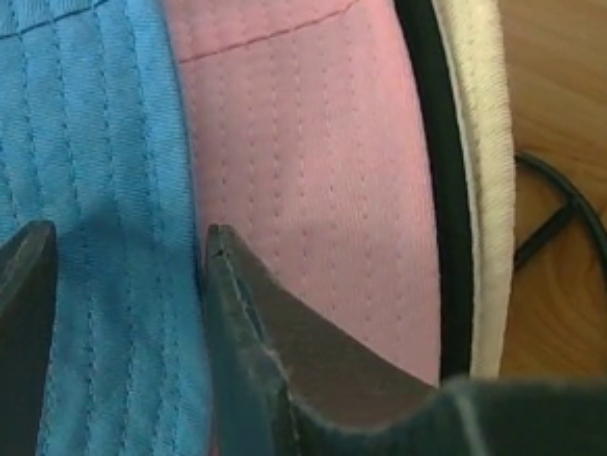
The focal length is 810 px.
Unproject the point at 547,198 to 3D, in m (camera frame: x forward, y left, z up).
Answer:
(0.290, -0.081, 0.011)

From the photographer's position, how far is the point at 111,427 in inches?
5.81

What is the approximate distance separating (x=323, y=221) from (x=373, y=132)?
0.02 m

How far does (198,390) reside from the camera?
0.15 metres

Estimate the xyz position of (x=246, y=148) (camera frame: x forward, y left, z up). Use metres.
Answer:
(0.157, 0.011, 0.015)

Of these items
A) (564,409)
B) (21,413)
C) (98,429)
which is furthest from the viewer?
(98,429)

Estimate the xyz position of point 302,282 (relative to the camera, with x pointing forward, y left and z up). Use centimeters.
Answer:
(15.7, 0.1, -1.0)

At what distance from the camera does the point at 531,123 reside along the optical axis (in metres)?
0.30

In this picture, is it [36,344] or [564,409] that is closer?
[564,409]

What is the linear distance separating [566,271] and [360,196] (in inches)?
5.51

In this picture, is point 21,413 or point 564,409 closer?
point 564,409

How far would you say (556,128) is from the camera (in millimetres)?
294

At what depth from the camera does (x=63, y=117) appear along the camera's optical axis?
147mm

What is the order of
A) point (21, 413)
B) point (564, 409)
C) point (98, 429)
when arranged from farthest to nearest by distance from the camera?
point (98, 429), point (21, 413), point (564, 409)

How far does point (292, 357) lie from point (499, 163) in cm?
8.8

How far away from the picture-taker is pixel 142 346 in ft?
0.49

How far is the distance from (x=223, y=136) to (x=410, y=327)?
0.163 ft

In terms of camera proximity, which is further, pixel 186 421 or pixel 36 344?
pixel 186 421

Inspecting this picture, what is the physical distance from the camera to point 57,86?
0.485 ft

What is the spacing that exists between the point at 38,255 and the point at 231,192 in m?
0.04

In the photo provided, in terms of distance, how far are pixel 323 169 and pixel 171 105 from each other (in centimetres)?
3.2

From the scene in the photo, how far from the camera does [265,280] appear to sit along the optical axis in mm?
115

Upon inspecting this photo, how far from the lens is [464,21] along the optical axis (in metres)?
0.17
